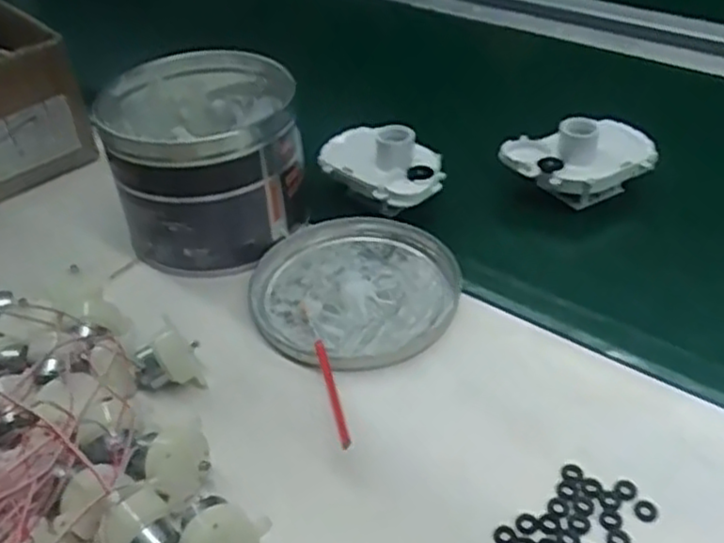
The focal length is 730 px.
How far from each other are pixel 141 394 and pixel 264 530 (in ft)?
0.403

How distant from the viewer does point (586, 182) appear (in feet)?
1.663

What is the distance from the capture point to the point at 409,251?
495 mm

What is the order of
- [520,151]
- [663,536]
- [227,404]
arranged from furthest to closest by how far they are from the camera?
[520,151] → [227,404] → [663,536]

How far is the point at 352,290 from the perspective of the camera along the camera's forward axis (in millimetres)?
461

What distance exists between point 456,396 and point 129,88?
1.006 ft

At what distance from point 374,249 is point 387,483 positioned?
19.0 centimetres

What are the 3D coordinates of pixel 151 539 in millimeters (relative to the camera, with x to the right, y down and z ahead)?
(-92, 117, 318)

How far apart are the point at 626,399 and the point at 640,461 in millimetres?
39

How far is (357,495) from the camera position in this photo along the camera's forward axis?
1.141ft

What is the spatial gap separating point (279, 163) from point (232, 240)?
0.191 ft

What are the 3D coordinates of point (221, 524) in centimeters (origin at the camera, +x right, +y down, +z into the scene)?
(-6.0, 10.8, 31.1)

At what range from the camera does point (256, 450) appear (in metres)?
0.366

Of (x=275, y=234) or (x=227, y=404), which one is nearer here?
(x=227, y=404)

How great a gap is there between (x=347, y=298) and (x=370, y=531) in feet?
0.531

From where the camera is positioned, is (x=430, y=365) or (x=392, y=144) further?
(x=392, y=144)

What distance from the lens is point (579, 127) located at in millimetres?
516

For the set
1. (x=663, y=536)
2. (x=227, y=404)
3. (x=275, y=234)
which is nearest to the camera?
(x=663, y=536)

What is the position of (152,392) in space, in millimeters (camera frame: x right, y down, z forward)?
(-117, 68, 407)

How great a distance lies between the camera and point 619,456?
14.23 inches

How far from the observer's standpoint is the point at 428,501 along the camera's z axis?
1.128 ft

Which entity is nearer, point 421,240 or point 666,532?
point 666,532

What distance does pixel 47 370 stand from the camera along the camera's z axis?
1.288 ft
